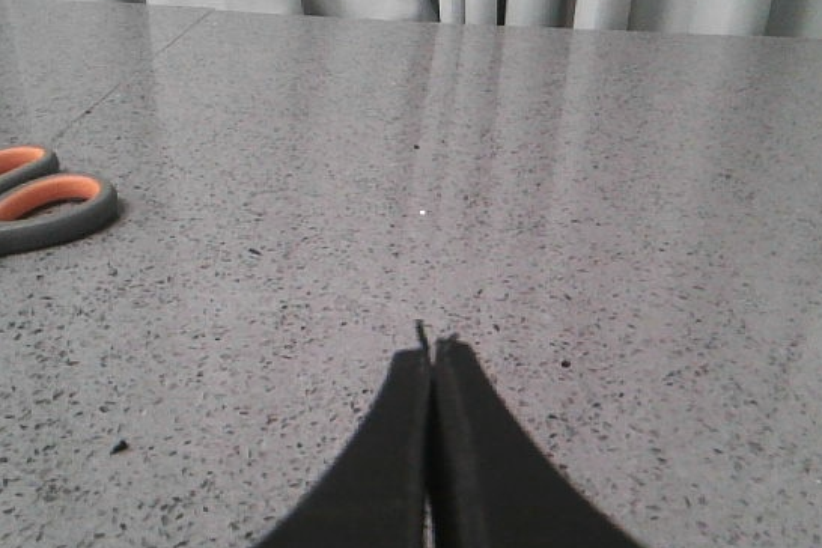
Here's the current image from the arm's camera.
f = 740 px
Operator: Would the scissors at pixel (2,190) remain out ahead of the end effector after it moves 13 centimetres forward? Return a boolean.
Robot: True
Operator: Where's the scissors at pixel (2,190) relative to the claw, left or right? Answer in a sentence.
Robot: To bring the tool in line with the scissors at pixel (2,190), nudge it left.
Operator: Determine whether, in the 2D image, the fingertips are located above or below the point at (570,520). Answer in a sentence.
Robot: The fingertips appear above the point at (570,520) in the 2D image.
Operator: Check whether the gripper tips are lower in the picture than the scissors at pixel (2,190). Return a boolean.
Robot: True.
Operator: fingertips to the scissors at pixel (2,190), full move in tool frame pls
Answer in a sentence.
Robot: The hand-frame displacement from the fingertips to the scissors at pixel (2,190) is 17.4 centimetres left, 3.1 centimetres down and 18.8 centimetres forward.
